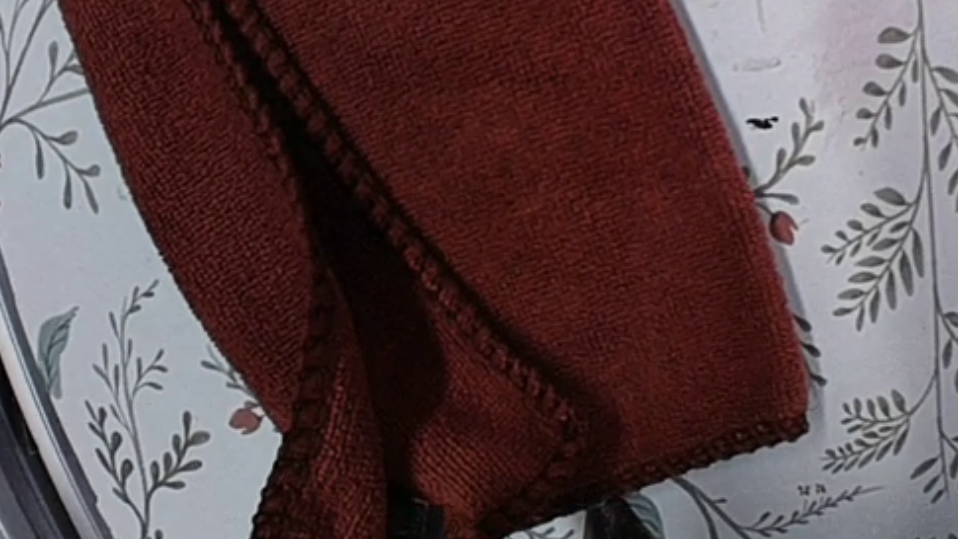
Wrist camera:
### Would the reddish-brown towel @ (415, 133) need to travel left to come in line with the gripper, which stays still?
no

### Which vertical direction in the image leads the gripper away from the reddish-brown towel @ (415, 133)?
down

